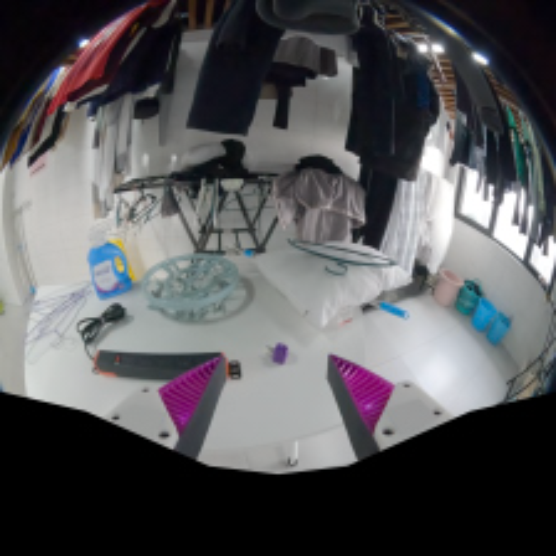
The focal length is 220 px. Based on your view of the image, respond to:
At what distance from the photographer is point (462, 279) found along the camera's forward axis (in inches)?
84.34

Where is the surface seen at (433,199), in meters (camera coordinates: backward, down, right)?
(-1.577, -0.739, 1.482)

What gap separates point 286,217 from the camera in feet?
3.883

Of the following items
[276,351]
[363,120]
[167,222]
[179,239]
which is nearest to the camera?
[276,351]

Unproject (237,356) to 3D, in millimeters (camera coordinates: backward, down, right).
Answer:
(-477, 184, -96)

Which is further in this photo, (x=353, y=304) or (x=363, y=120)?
(x=363, y=120)

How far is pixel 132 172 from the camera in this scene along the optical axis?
3.994ft

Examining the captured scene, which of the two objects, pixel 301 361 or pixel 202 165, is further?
pixel 202 165

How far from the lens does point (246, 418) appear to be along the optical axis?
0.341m

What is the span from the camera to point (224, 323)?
1.867ft

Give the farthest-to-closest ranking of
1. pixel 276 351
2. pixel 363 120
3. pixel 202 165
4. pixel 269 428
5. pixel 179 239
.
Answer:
pixel 179 239 > pixel 202 165 > pixel 363 120 > pixel 276 351 > pixel 269 428

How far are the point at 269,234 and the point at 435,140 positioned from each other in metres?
1.967

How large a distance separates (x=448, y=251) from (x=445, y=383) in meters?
2.023

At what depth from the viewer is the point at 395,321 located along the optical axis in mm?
1875

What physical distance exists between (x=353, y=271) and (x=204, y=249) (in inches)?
37.76

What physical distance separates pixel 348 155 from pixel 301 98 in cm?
68.0

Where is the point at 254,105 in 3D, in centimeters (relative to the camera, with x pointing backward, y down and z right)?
(-35.4, -36.9, -5.1)

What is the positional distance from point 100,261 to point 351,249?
2.814 ft

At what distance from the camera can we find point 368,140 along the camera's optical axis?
1008mm

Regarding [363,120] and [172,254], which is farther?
[172,254]

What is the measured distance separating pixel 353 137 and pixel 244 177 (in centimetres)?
73.7

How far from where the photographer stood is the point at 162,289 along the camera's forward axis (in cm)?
65.7

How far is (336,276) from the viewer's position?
0.570 m
